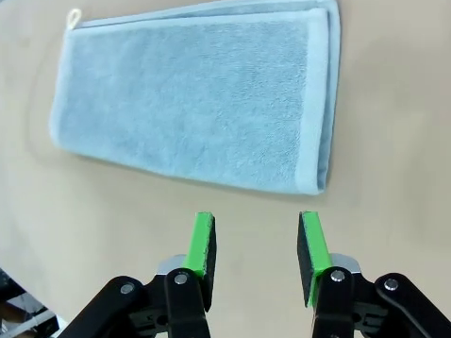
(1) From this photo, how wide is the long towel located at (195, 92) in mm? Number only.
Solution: 179
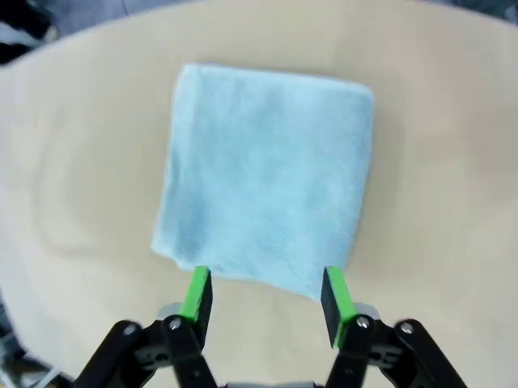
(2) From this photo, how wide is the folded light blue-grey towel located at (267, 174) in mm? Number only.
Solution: 180
